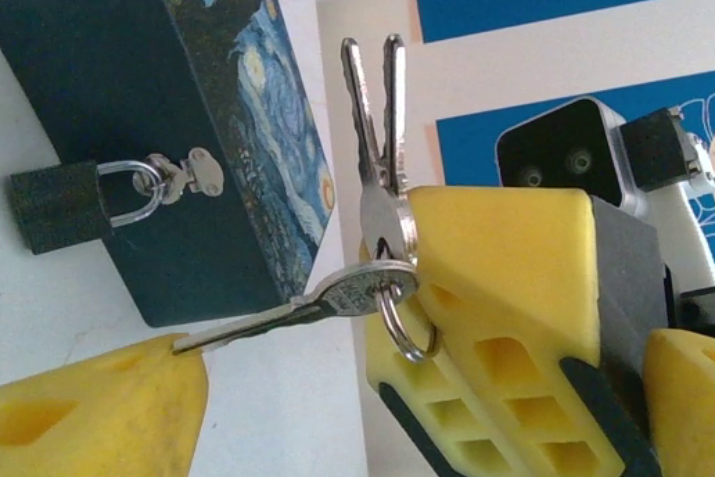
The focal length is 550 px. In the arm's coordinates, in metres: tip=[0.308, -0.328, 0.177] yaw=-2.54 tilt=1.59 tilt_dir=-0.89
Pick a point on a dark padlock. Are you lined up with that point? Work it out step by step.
Dark padlock: pixel (53, 208)
Spot straight below the gripper: (421, 361)
Error right in the image ≈ -0.005 m
Error up in the image ≈ 0.108 m
Image right, in the arm's axes = (cos(yaw), sin(yaw)) = (cos(-2.54), sin(-2.54)) = (-0.824, -0.566)
Image up, in the arm's axes = (-sin(yaw), cos(yaw)) = (0.566, -0.824)
Move = error right × image right + error up × image up = -0.005 × (-0.824, -0.566) + 0.108 × (0.566, -0.824) = (0.065, -0.086) m
New position = tip + move = (0.308, -0.328) + (0.065, -0.086) = (0.373, -0.414) m
Length of the move = √(0.065² + (-0.086)²) = 0.108 m
Lined up (within 0.02 m)? 0.108 ≥ 0.02, so no
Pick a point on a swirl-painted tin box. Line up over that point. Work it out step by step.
Swirl-painted tin box: pixel (176, 104)
Spot straight below the gripper: (421, 361)
Error right in the image ≈ -0.029 m
Error up in the image ≈ 0.135 m
Image right, in the arm's axes = (cos(yaw), sin(yaw)) = (cos(-2.54), sin(-2.54)) = (-0.824, -0.566)
Image up, in the arm's axes = (-sin(yaw), cos(yaw)) = (0.566, -0.824)
Move = error right × image right + error up × image up = -0.029 × (-0.824, -0.566) + 0.135 × (0.566, -0.824) = (0.100, -0.095) m
New position = tip + move = (0.308, -0.328) + (0.100, -0.095) = (0.408, -0.423) m
Length of the move = √(0.100² + (-0.095)²) = 0.138 m
Already lined up (within 0.02 m)? 0.138 ≥ 0.02, so no
